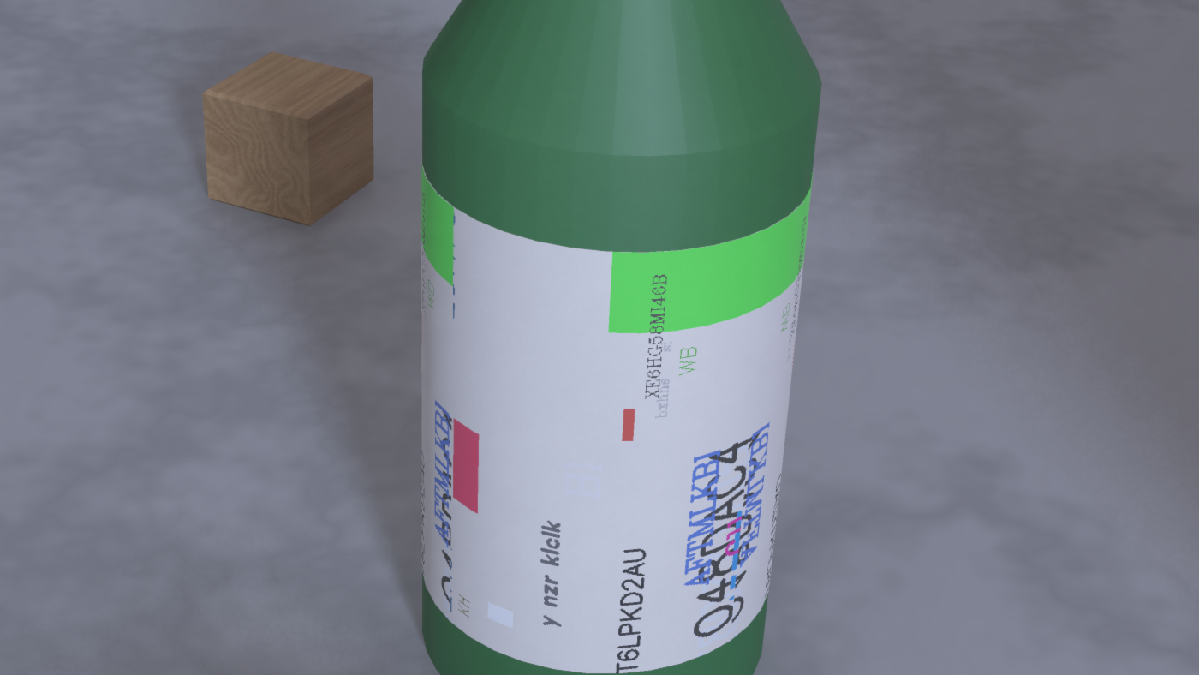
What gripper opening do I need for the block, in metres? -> 0.044 meters
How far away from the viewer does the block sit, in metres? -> 0.521 meters
